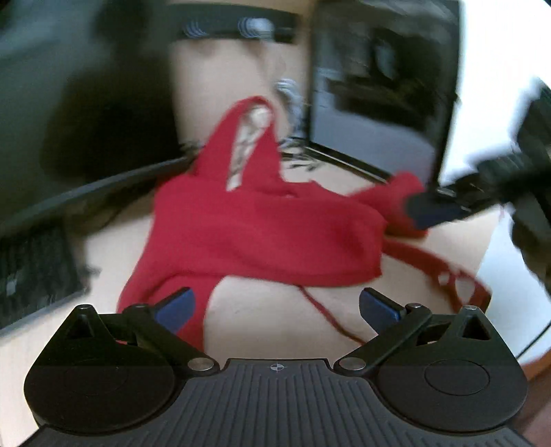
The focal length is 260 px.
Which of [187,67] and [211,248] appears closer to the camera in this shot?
[211,248]

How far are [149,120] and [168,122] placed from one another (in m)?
0.029

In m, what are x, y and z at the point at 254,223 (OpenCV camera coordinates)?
(-0.023, -0.010, 0.344)

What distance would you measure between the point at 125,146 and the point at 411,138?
0.519 m

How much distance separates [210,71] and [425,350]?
650 mm

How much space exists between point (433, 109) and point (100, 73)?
1.853 feet

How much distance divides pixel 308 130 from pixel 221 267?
52.8 centimetres

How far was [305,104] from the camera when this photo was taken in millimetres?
663

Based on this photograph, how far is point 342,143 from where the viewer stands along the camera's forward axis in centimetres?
61.6

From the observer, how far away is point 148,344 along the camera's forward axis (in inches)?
2.82

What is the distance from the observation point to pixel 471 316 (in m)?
0.075

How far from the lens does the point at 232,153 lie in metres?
0.467

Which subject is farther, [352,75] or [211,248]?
[352,75]

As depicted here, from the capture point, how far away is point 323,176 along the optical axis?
63.4 cm

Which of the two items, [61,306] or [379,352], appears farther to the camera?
[61,306]

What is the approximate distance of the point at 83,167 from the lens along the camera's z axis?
0.917 feet

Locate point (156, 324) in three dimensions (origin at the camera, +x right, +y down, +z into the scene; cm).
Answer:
(-4.2, 3.4, 8.3)

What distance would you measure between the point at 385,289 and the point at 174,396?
11.88 inches

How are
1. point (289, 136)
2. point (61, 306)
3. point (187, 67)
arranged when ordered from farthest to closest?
point (289, 136) > point (187, 67) > point (61, 306)

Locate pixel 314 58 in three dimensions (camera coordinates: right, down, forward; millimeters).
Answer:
(112, -453, 564)

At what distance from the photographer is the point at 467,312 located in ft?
0.255

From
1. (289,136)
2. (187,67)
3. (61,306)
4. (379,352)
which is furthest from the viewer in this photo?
(289,136)

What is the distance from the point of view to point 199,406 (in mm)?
46
